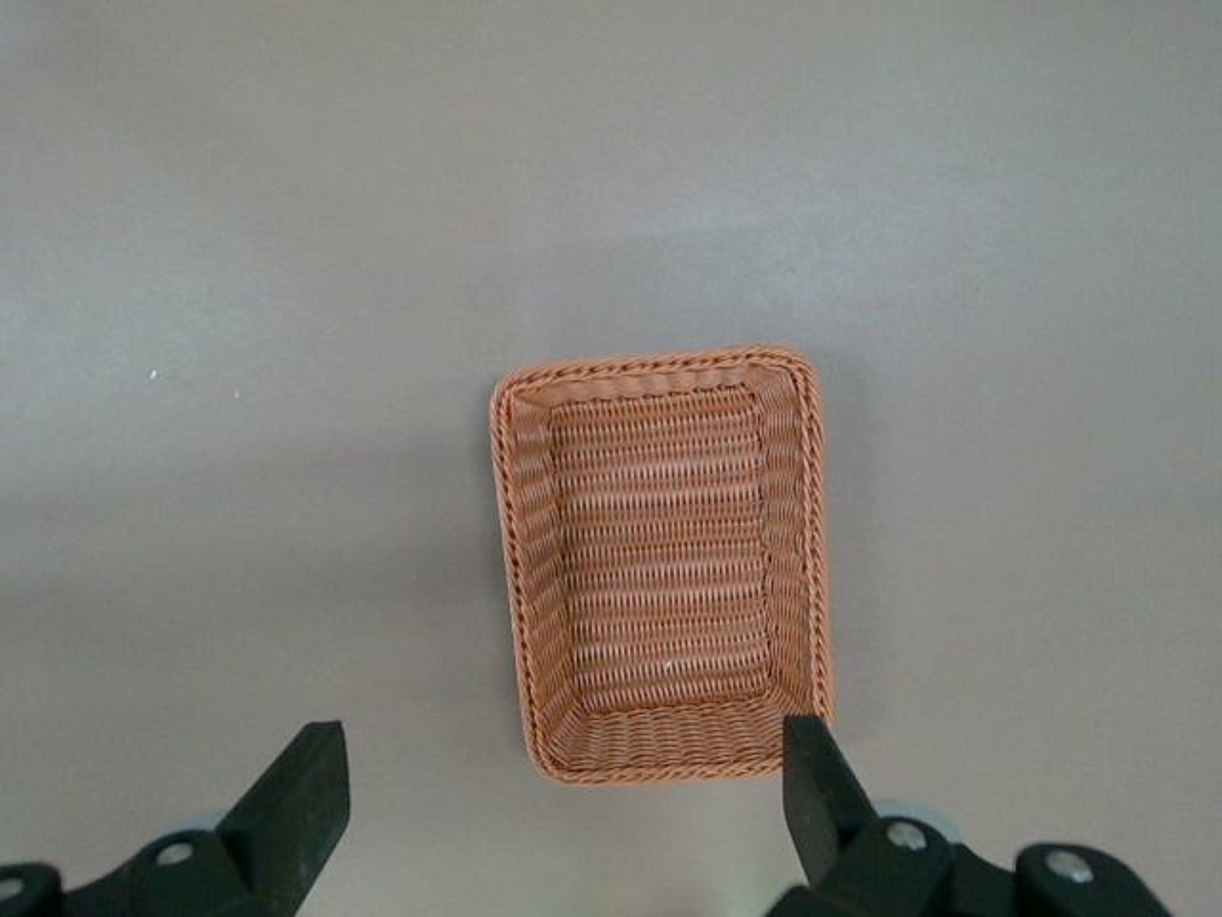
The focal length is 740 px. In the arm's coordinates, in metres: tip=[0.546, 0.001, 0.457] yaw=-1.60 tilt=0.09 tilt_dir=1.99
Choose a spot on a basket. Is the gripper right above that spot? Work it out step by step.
Basket: pixel (659, 478)
Going straight down, the gripper lands at: (639, 450)
Offset right in the picture ≈ 0.017 m
Offset up in the picture ≈ -0.023 m
Picture right, in the arm's axes = (cos(yaw), sin(yaw)) = (cos(-1.60), sin(-1.60)) = (-0.029, -1.000)
Picture up, in the arm's axes = (-sin(yaw), cos(yaw)) = (1.000, -0.029)
Move = offset right × picture right + offset up × picture up = 0.017 × (-0.029, -1.000) + (-0.023) × (1.000, -0.029) = (-0.023, -0.016) m
New position = tip + move = (0.546, 0.001) + (-0.023, -0.016) = (0.523, -0.015) m
Distance to move = √((-0.023)² + (-0.016)²) = 0.028 m
Lined up (within 0.02 m)? 0.028 ≥ 0.02, so no
